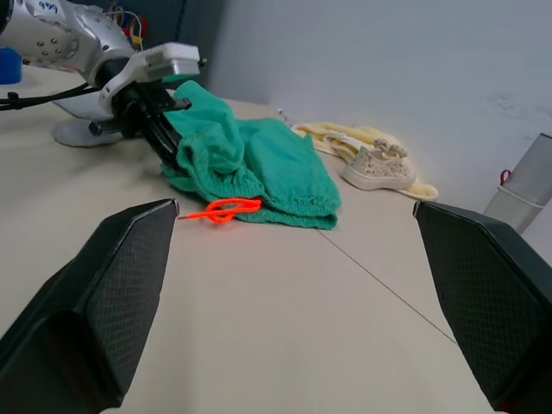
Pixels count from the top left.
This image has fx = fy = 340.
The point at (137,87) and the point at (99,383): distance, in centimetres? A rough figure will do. 34 centimetres.
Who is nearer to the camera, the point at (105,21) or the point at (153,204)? The point at (153,204).
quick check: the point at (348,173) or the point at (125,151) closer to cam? The point at (125,151).
